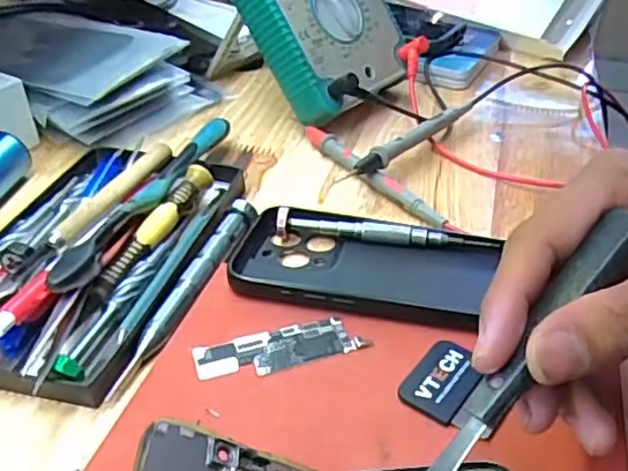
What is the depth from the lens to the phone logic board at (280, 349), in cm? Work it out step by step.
Edges: (197, 378), (366, 340)
True span parallel to the image plane ≈ 7.6 cm
Span in pixels = √((366 - 197)² + (378 - 340)²) = 173 px
Focal length ≈ 660 px
Distance = focal length · true span / span in pixels = 660 · 7.6 / 173 = 29.0 cm
